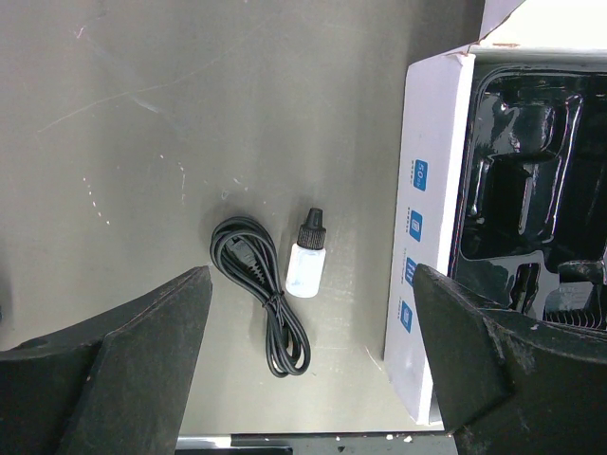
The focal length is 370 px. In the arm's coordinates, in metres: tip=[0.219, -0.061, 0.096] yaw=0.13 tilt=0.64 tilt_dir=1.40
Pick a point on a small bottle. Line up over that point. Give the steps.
Small bottle: at (306, 263)
Where the gripper would land: (282, 224)
Gap right in the picture ≈ 0.011 m
Gap up in the picture ≈ -0.021 m
Picture right, in the arm's axes = (cos(yaw), sin(yaw)) = (cos(0.13), sin(0.13)) = (0.992, 0.130)
Picture up, in the arm's axes = (-sin(yaw), cos(yaw)) = (-0.130, 0.992)
Move = gap right × picture right + gap up × picture up = 0.011 × (0.992, 0.130) + (-0.021) × (-0.130, 0.992) = (0.014, -0.019) m
Goal = tip + move = (0.219, -0.061) + (0.014, -0.019) = (0.233, -0.080) m
Length of the move = √(0.014² + (-0.019)²) = 0.024 m
Already lined up (within 0.02 m)? 0.024 ≥ 0.02, so no
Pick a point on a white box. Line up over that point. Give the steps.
White box: at (532, 30)
Where the gripper would land: (282, 224)
Gap right in the picture ≈ 0.097 m
Gap up in the picture ≈ 0.096 m
Picture right, in the arm's axes = (cos(yaw), sin(yaw)) = (cos(0.13), sin(0.13)) = (0.992, 0.130)
Picture up, in the arm's axes = (-sin(yaw), cos(yaw)) = (-0.130, 0.992)
Move = gap right × picture right + gap up × picture up = 0.097 × (0.992, 0.130) + 0.096 × (-0.130, 0.992) = (0.084, 0.108) m
Goal = tip + move = (0.219, -0.061) + (0.084, 0.108) = (0.303, 0.047) m
Length of the move = √(0.084² + 0.108²) = 0.137 m
Already lined up (within 0.02 m)? 0.137 ≥ 0.02, so no
